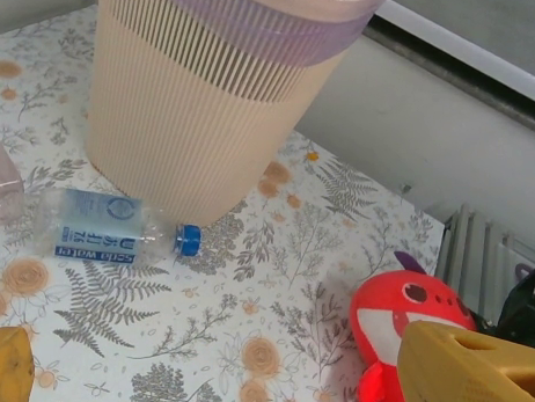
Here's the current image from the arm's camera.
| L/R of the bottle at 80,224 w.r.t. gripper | left |
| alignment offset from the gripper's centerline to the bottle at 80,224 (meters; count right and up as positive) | (-0.120, -0.147) |
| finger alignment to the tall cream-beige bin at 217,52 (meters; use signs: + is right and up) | (0.004, 0.006) |
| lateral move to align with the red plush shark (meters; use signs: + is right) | 0.182 |
